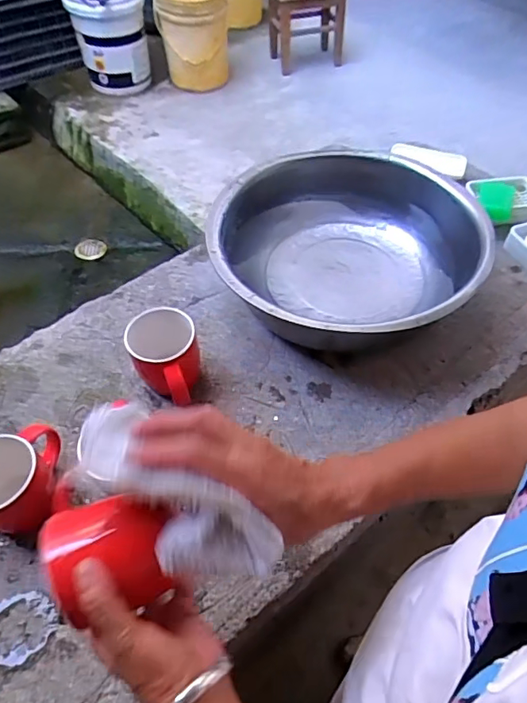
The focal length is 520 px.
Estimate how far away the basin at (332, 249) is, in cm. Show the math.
Opposite edges: (206, 245), (496, 245)
True size ≈ 38.8 cm
Size in pixels = 496 − 206 = 290 px
Distance from the camera = focal length × true size / size in pixels = 520 × 38.8 / 290 = 69.6 cm
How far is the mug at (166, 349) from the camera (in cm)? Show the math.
Opposite edges: (174, 307), (174, 404)
True size ≈ 11.3 cm
Size in pixels = 404 − 307 = 97 px
Distance from the camera = focal length × true size / size in pixels = 520 × 11.3 / 97 = 60.6 cm
